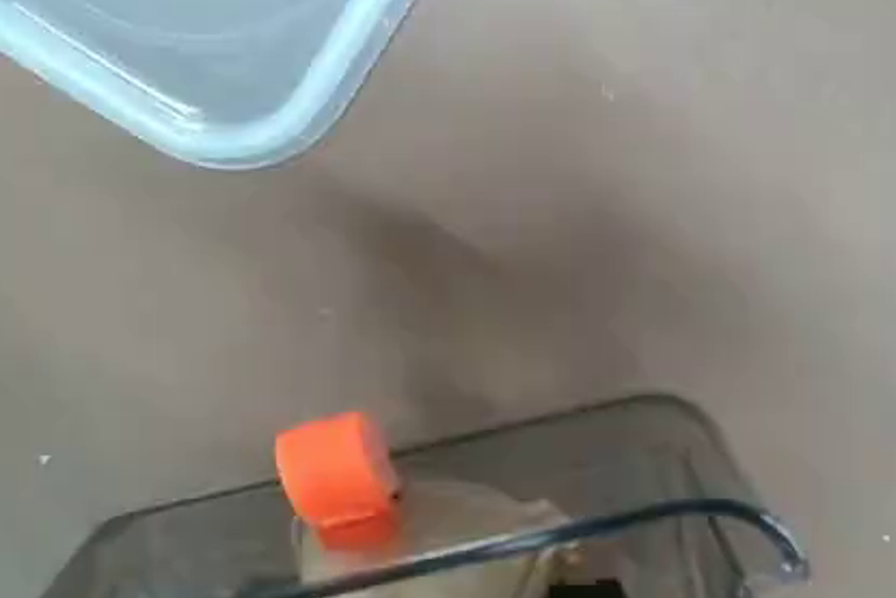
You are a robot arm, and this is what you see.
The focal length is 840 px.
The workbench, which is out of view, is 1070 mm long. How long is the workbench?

The workbench is 1070 mm long.

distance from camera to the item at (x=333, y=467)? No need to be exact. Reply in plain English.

Maybe 0.13 m.

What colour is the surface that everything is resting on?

The surface is a greyish brown.

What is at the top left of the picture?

The rounded corner of a translucent pale blue plastic container or lid

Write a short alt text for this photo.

A blurry view from above of a clear dark-rimmed bin with a bright orange object, and the corner of a pale blue plastic piece on a plain surface.

